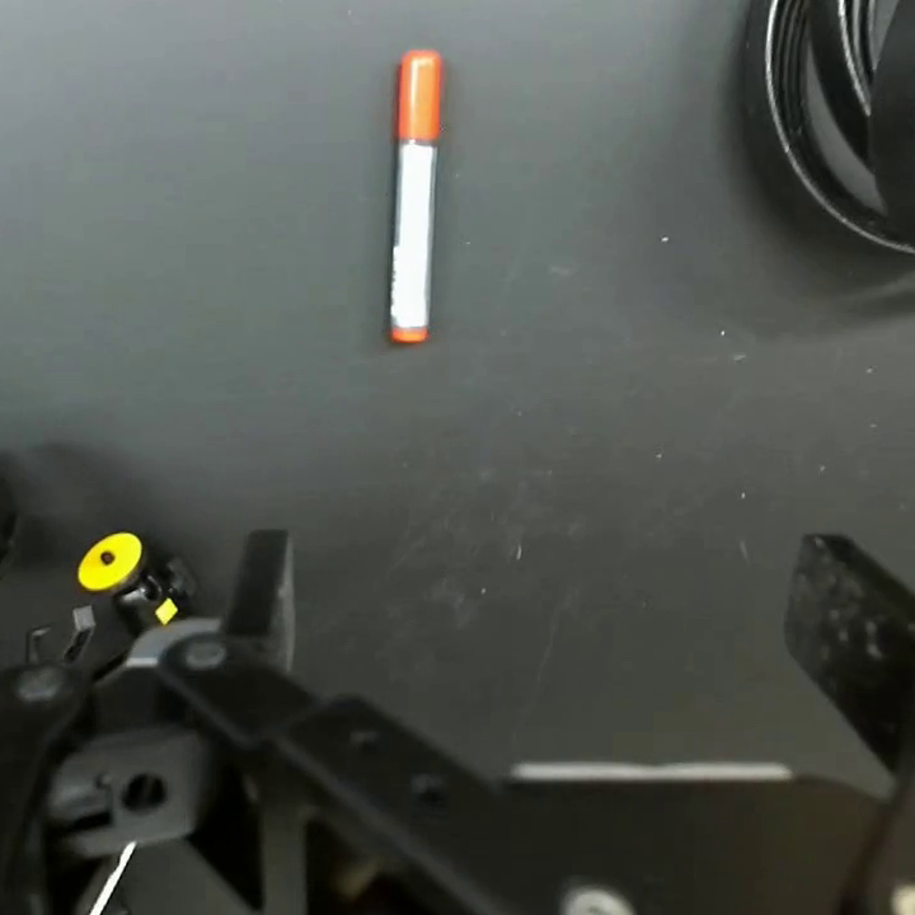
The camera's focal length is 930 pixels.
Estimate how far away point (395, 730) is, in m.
0.095
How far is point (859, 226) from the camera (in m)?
0.412
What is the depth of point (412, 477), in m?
0.492
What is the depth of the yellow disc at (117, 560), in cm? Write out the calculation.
Actual size ≈ 3.5 cm
Endpoints: (87, 591), (139, 539)
Size in pixels = √((139 − 87)² + (591 − 539)²) = 74 px
Distance = focal length × actual size ÷ size in pixels = 930 × 3.5 ÷ 74 = 44.0 cm
